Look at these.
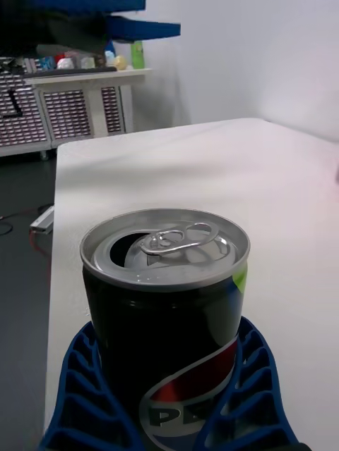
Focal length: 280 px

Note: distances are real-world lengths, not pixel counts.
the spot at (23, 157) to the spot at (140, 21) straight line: 340 cm
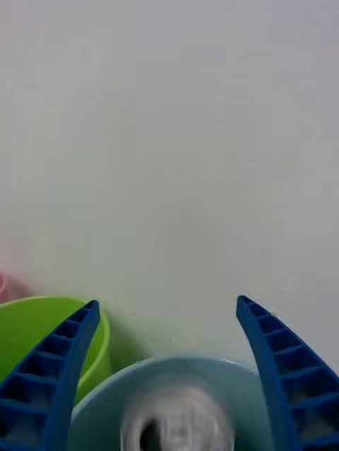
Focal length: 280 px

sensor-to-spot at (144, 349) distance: 31 cm
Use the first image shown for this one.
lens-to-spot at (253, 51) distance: 82 cm
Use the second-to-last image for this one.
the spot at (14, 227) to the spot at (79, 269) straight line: 192 cm
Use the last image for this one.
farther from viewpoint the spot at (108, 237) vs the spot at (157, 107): the spot at (108, 237)
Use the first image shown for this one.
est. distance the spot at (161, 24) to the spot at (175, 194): 22 cm
